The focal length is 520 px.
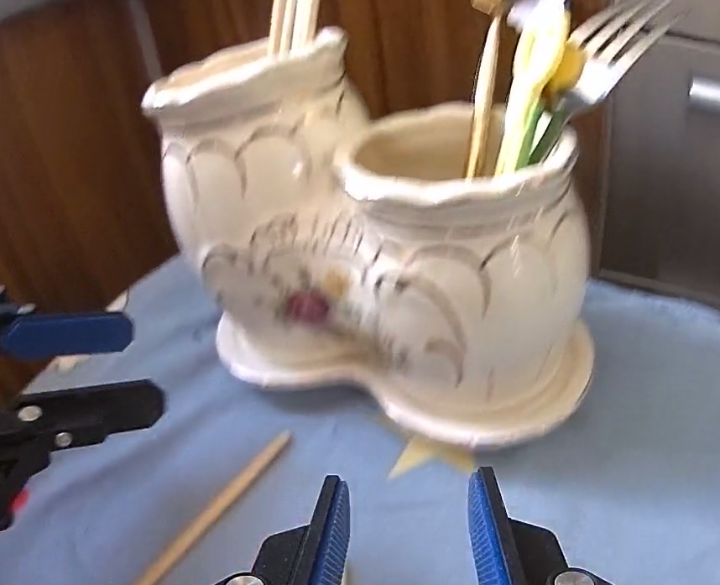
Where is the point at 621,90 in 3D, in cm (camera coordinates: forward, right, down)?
(32.1, 18.3, -15.3)

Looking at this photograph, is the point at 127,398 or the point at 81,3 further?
the point at 81,3

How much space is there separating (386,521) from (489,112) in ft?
0.535

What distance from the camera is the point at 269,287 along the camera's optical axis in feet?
0.642

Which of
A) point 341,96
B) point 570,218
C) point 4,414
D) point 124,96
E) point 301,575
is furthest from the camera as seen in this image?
point 124,96

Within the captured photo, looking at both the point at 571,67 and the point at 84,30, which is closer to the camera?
the point at 571,67

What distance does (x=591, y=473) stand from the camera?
18.1 centimetres

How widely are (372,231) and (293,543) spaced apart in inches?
3.82

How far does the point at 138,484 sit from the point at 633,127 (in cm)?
38.9

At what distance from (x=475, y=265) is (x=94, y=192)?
491 millimetres

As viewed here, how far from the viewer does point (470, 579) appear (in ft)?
0.520

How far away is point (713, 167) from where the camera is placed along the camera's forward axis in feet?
1.018

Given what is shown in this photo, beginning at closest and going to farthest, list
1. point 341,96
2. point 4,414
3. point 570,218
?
1. point 4,414
2. point 570,218
3. point 341,96

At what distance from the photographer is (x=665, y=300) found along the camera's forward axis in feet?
0.821

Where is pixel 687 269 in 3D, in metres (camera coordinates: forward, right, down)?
(0.368, 0.269, -0.027)

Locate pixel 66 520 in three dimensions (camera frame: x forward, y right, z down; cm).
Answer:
(20.5, -14.7, 10.4)

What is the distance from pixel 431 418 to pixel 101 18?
0.534 metres

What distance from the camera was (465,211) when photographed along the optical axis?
14.0 centimetres

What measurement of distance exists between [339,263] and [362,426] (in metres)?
0.085

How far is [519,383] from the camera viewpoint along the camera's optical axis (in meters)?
0.179

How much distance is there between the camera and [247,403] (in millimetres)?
246

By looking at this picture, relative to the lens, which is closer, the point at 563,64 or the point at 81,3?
the point at 563,64

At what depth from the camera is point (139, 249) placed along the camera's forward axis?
572mm
